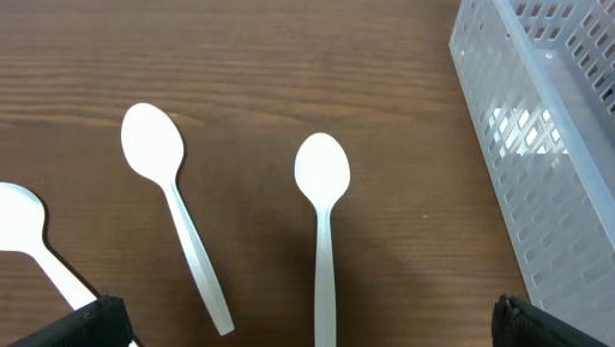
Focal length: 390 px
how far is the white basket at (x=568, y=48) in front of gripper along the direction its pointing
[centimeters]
29 cm.

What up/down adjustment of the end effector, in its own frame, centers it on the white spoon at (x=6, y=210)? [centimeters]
It's 5 cm down.

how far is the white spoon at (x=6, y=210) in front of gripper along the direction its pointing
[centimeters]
13 cm.

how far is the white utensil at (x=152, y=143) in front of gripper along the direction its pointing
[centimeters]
18 cm.

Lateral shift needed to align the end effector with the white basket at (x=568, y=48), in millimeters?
232 mm right.

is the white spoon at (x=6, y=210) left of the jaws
Yes

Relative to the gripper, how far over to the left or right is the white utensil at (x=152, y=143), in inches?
About 4 in left.

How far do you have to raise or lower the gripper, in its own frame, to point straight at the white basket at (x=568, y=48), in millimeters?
Shift 27 mm up.

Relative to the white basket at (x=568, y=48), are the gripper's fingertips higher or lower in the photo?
In the photo, the gripper's fingertips appear lower than the white basket at (x=568, y=48).

